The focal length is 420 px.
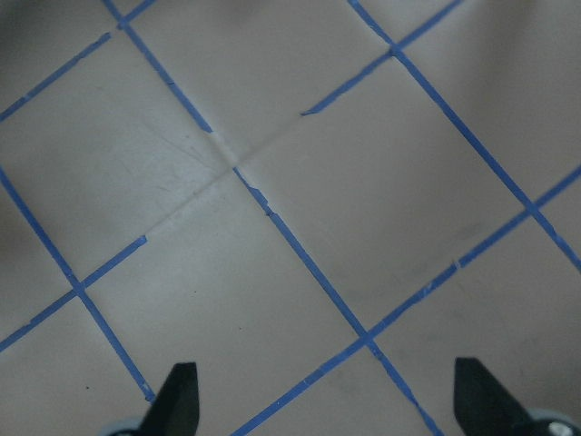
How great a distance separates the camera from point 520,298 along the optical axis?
0.471 m

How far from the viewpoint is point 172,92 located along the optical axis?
1.714 ft

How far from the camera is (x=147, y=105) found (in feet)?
1.716

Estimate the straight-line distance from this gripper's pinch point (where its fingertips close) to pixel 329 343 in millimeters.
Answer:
332

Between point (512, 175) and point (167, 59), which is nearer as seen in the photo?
point (512, 175)

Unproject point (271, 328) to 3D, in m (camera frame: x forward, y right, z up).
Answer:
(0.486, -0.024, -0.127)

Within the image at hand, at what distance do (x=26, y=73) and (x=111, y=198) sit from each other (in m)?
0.203

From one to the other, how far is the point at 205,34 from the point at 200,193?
0.202 meters

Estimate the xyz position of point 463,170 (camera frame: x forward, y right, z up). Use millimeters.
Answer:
(490, 198, 55)

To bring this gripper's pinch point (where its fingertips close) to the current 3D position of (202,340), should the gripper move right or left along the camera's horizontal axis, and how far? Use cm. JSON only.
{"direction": "left", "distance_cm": 11.5}

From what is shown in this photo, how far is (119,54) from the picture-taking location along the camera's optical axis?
53.2 cm

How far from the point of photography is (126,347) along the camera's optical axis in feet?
1.623

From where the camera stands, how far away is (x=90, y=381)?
0.493 meters

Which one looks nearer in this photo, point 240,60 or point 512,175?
point 512,175

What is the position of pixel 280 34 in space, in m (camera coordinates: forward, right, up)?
(0.521, -0.014, 0.227)

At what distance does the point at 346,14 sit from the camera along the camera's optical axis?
1.699ft

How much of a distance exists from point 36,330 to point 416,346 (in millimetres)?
446

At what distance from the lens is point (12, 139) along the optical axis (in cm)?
53.0

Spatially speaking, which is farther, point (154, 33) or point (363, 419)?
point (154, 33)

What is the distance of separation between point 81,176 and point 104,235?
80mm

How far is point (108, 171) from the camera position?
518mm

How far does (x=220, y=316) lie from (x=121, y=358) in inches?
4.99

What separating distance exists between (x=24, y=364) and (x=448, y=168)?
551 mm

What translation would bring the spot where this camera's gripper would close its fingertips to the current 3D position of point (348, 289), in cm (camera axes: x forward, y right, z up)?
(32.4, 5.2, -2.4)

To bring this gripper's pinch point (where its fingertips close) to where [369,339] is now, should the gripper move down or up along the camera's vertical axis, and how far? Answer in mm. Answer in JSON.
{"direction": "down", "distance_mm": 79}
